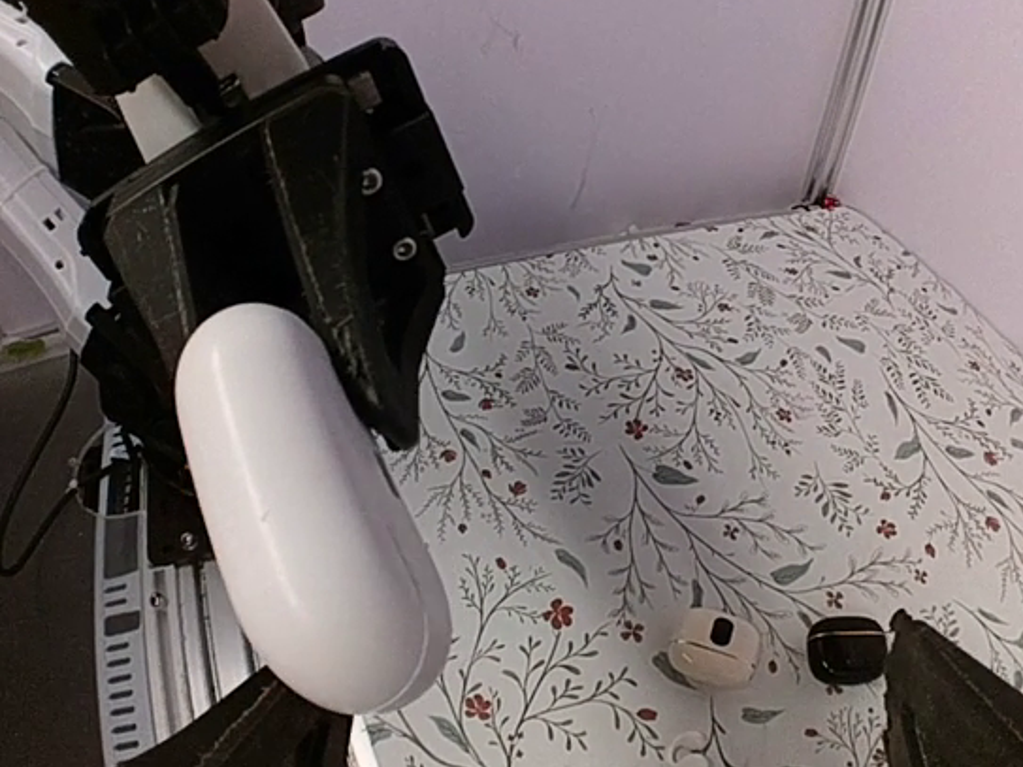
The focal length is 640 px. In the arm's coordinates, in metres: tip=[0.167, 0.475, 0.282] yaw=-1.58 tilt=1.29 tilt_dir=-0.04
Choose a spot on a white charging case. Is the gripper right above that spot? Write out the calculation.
White charging case: at (324, 560)
Where the gripper would land: below the picture
Error right in the picture ≈ -0.038 m
Error up in the picture ≈ -0.001 m
Picture right, in the arm's axes = (cos(yaw), sin(yaw)) = (cos(-1.58), sin(-1.58)) = (-0.009, -1.000)
Picture up, in the arm's axes = (-sin(yaw), cos(yaw)) = (1.000, -0.009)
Move = error right × picture right + error up × picture up = -0.038 × (-0.009, -1.000) + (-0.001) × (1.000, -0.009) = (-0.001, 0.038) m
Goal = tip + move = (0.167, 0.475) + (-0.001, 0.038) = (0.166, 0.513) m
Length of the move = √((-0.001)² + 0.038²) = 0.038 m
Lined up (within 0.02 m)? 0.038 ≥ 0.02, so no
